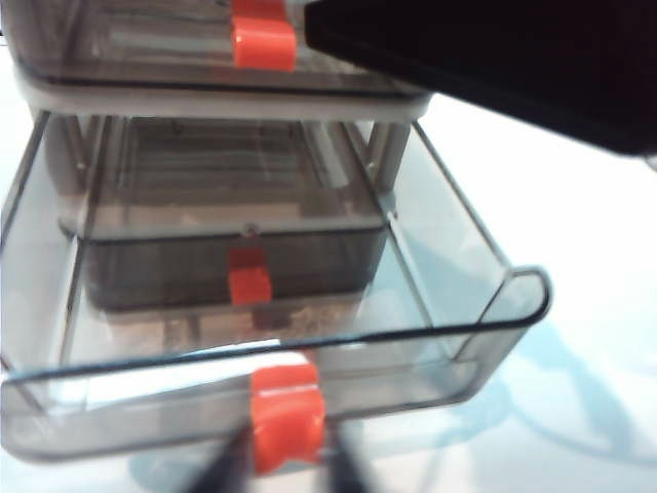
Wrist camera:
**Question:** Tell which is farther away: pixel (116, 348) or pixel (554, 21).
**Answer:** My answer is pixel (116, 348).

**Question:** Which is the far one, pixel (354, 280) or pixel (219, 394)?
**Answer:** Farther: pixel (354, 280)

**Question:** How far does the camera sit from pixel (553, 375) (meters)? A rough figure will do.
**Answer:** The camera is 0.22 metres from pixel (553, 375).

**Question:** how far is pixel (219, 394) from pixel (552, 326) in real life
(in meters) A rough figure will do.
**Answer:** My estimate is 0.19 metres.

